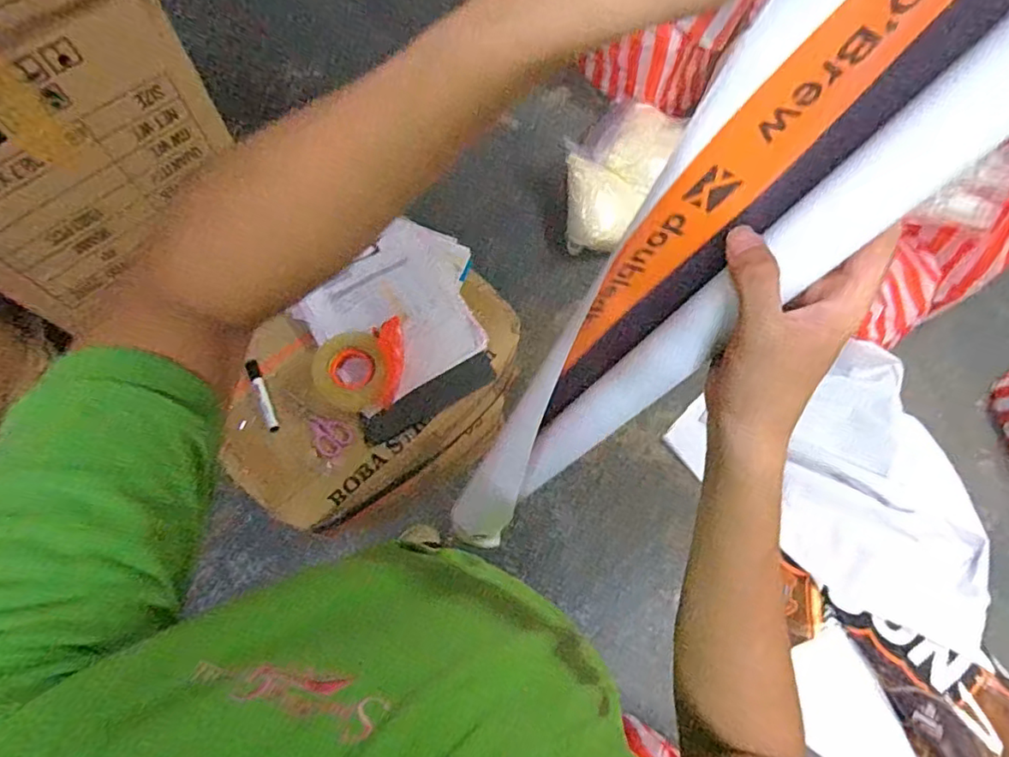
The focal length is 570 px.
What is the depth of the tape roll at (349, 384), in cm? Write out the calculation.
Endpoints: (348, 333), (348, 413)
Physical span ≈ 13.9 cm
Span in the image = 413 − 333 = 80 px
Depth = focal length × physical span / span in the image = 570 × 13.9 / 80 = 99.0 cm
